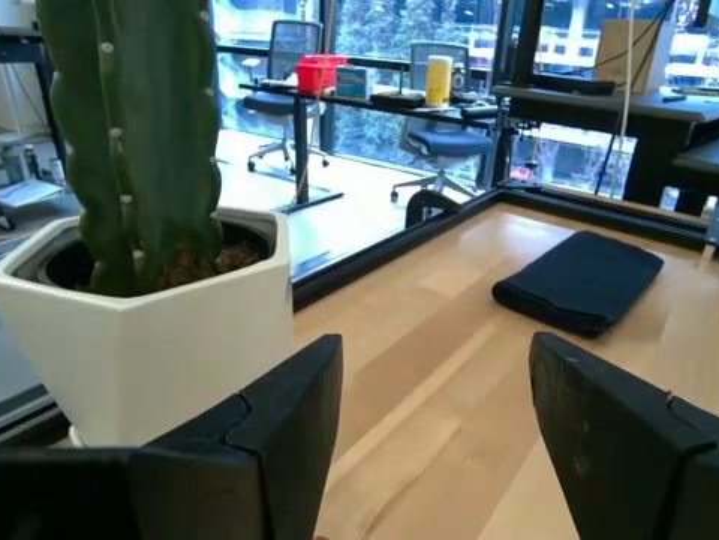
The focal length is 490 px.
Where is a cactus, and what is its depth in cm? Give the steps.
Pixel: (131, 47)
Endpoints: (71, 150), (217, 126)
Apparent span = sqrt((217 - 71)^2 + (150 - 126)^2) = 148 px
Real span: about 6.2 cm
Depth = focal length * real span / apparent span = 490 * 6.2 / 148 = 20.5 cm
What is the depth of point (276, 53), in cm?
335.2
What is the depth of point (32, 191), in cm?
286.4
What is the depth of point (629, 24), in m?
0.967
